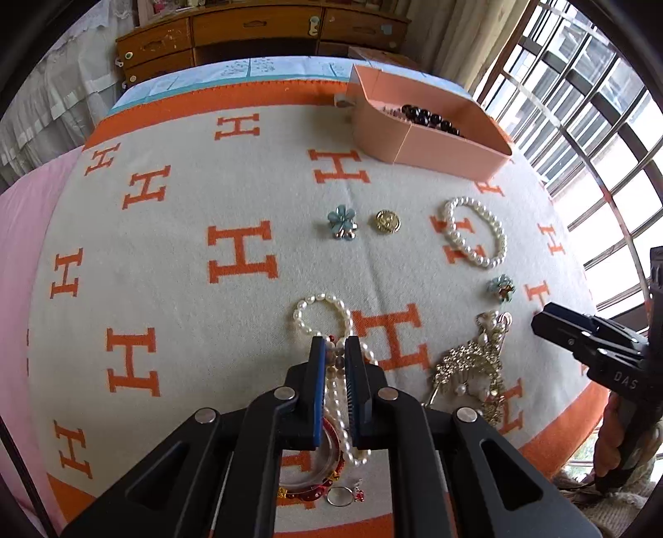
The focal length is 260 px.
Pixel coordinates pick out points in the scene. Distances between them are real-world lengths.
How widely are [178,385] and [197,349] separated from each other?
1.04 inches

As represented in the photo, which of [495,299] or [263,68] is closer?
[495,299]

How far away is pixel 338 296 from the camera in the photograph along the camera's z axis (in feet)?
0.528

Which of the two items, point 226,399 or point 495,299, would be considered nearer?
point 226,399

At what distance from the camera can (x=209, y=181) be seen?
0.594ft

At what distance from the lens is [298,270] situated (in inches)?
6.44

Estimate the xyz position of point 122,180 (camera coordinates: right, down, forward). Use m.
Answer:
(-0.200, -0.097, 0.171)

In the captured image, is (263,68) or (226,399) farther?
(263,68)

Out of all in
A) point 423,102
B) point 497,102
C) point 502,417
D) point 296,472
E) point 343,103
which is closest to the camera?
point 296,472

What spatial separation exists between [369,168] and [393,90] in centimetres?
15.0

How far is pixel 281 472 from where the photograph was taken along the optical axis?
116 millimetres

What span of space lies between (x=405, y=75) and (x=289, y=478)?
56.3 cm

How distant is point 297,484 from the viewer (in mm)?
114

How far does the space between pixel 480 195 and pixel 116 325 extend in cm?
34.4

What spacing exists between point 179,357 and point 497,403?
21.9 centimetres

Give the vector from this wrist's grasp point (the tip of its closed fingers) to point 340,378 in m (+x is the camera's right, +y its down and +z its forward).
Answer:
(0.007, 0.021, 0.009)

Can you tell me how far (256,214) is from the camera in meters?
0.175

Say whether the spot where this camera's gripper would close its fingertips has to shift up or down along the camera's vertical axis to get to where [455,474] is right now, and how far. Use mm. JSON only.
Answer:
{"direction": "down", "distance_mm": 20}

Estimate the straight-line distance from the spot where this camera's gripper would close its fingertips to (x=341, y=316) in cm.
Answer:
3.0

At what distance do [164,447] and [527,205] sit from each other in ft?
1.254

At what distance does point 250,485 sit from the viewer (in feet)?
0.136

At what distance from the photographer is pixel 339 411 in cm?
13.3

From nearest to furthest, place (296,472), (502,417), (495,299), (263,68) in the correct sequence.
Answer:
(296,472)
(502,417)
(495,299)
(263,68)

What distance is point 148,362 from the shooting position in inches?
4.94

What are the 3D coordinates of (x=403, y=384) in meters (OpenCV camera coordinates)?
(0.046, 0.065, 0.145)

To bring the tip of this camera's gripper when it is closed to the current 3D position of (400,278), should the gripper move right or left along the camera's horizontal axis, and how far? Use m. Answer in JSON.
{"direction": "right", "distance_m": 0.049}

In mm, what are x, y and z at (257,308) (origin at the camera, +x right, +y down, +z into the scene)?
(-44, 17, 150)
